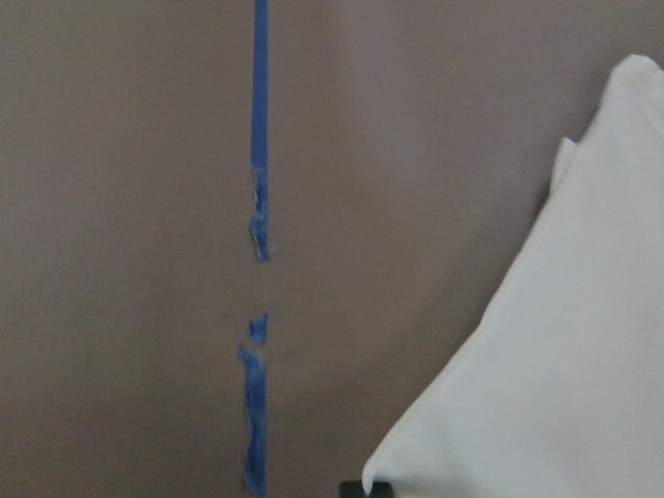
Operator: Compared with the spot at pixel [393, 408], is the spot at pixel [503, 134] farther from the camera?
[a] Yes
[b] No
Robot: [a] Yes
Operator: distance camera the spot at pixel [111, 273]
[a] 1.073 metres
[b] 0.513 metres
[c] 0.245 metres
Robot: [c] 0.245 metres
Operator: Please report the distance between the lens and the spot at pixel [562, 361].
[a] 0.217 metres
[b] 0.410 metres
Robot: [a] 0.217 metres
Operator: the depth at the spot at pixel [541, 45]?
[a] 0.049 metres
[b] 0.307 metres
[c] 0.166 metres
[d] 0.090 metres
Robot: [b] 0.307 metres
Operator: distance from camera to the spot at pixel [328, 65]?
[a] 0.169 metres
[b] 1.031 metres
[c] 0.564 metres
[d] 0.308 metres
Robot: [d] 0.308 metres
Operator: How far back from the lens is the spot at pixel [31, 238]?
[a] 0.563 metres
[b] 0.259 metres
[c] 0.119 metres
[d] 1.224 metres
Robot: [b] 0.259 metres
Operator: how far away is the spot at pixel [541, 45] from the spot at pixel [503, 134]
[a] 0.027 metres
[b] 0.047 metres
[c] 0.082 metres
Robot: [c] 0.082 metres
